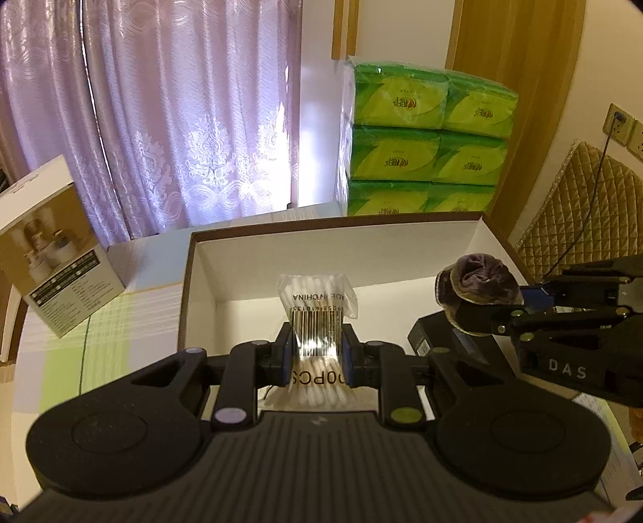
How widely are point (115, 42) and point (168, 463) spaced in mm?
1269

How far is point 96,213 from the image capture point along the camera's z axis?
1.08m

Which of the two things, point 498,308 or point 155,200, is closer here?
point 498,308

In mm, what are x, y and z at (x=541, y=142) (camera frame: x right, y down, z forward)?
(618, -318, 619)

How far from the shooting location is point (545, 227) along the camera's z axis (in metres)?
0.67

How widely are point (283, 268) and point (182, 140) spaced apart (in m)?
1.05

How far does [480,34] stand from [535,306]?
0.48 meters

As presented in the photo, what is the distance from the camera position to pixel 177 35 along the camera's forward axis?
31.02 inches

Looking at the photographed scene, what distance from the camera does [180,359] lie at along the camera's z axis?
0.09m

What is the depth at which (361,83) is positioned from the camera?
1.065 ft

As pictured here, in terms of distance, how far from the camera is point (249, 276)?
0.34m

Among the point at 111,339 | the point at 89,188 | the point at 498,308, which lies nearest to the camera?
the point at 498,308

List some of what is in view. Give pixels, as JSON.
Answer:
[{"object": "open white cardboard box", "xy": [203, 277]}, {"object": "white product carton", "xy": [52, 245]}]

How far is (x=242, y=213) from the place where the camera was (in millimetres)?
1440

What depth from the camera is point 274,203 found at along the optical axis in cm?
145.3

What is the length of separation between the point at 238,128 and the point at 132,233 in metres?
0.70

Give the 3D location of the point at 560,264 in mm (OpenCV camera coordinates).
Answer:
(681, 23, 643)

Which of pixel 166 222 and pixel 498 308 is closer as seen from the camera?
pixel 498 308
